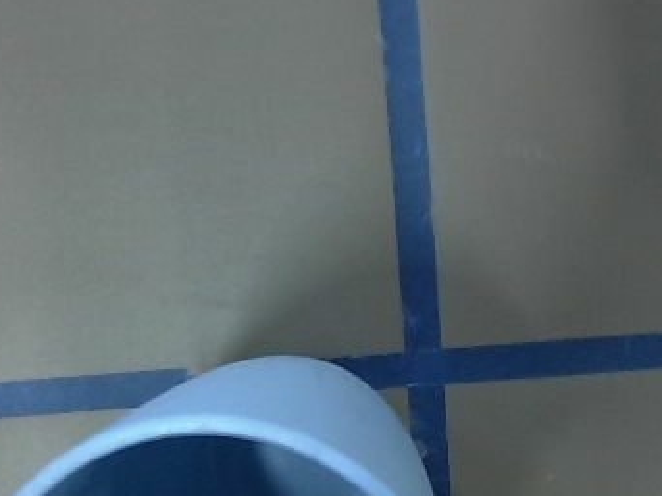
> what depth is the point at (74, 131) at
Roughly is fine. Spell it out.
Two hundred fifty-one millimetres
> How far does the point at (212, 308) lie from the point of view of this shot? Roughly is fine. Spell it out.
Two hundred fifty-one millimetres
> What depth would a depth sensor at the camera report for the point at (470, 218)? Roughly is fine. Spell it out.
Two hundred forty-four millimetres
> Distance of the point at (95, 348) from the lens? Roughly is fine. Spell it out.
Two hundred fifty-five millimetres
> Could you estimate how far the point at (8, 93) is from the camera? Roughly is fine. Spell it out.
Two hundred fifty-one millimetres
